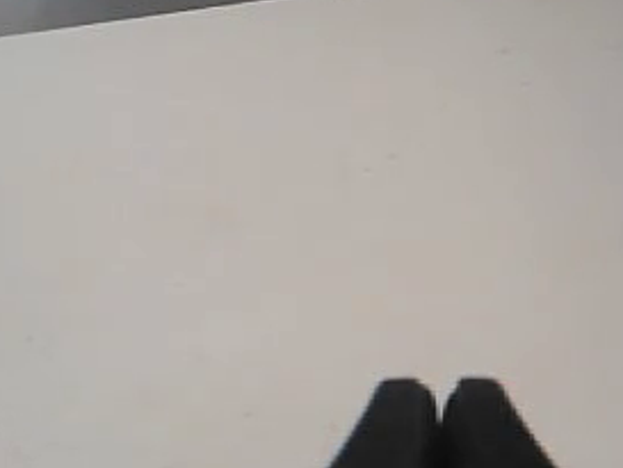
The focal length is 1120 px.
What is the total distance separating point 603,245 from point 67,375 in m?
0.21

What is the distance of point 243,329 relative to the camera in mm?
434

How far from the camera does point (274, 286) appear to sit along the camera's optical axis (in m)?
0.45

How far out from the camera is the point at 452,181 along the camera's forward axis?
491mm

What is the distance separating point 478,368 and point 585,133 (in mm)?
159

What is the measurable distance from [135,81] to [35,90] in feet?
0.19

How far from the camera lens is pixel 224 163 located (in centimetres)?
54.1

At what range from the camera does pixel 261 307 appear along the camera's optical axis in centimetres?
44.4

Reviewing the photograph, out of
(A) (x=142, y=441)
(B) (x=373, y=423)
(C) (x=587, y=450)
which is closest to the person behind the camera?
(B) (x=373, y=423)

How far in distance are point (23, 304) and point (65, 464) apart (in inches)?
3.96

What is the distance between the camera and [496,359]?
15.48 inches

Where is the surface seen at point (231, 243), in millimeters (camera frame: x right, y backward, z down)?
(-34, -484, 4)

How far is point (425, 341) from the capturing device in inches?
16.08

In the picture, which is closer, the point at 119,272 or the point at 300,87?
the point at 119,272

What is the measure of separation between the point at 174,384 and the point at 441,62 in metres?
0.25

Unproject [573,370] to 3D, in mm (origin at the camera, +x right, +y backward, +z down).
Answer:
(90, -381, 47)

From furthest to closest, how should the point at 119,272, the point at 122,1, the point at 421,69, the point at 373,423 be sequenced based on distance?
1. the point at 122,1
2. the point at 421,69
3. the point at 119,272
4. the point at 373,423

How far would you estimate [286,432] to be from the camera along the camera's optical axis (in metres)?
0.39

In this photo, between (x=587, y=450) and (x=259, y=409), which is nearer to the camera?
(x=587, y=450)

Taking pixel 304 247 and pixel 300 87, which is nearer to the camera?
pixel 304 247

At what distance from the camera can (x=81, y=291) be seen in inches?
18.80

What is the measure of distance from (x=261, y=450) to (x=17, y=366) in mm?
116

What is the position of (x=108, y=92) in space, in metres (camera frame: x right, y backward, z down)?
(-0.110, -0.625, -0.077)
